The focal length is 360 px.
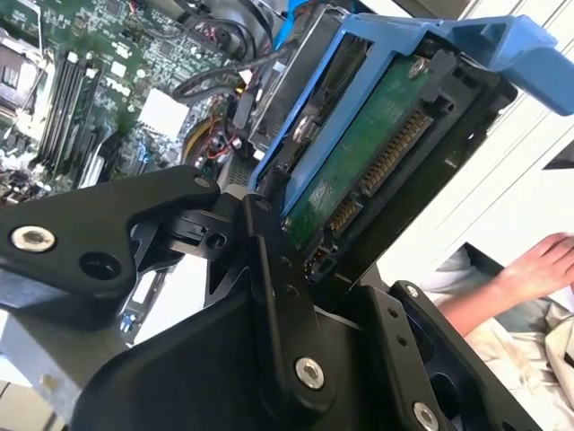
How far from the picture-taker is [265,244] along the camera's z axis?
9.5 cm

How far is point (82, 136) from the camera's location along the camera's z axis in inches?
16.10

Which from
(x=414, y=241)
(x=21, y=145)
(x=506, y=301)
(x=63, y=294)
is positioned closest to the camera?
(x=63, y=294)

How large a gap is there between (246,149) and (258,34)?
12.0cm

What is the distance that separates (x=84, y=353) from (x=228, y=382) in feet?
0.085

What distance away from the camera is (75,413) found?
0.167 feet

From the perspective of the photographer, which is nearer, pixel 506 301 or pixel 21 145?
pixel 21 145

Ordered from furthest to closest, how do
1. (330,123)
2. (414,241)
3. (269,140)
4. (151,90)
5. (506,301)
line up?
(506,301)
(414,241)
(151,90)
(269,140)
(330,123)

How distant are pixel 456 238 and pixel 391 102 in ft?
1.564

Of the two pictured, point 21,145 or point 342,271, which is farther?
point 21,145

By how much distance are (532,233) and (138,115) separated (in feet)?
2.208

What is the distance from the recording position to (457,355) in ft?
0.319

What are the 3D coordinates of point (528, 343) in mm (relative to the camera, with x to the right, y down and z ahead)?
(544, 290, 786)

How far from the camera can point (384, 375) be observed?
0.254 ft

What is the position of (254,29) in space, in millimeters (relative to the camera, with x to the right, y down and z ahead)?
(-33, -192, 368)

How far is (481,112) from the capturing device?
0.273ft

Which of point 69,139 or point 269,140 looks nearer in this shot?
point 269,140

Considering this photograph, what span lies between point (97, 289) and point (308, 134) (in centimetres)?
11.0

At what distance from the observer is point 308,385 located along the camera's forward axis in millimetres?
62

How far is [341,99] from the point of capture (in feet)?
0.439

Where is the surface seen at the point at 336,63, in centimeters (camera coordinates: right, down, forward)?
(2.2, -6.5, 15.4)

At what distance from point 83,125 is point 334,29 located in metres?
0.312

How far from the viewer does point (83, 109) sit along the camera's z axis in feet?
1.290
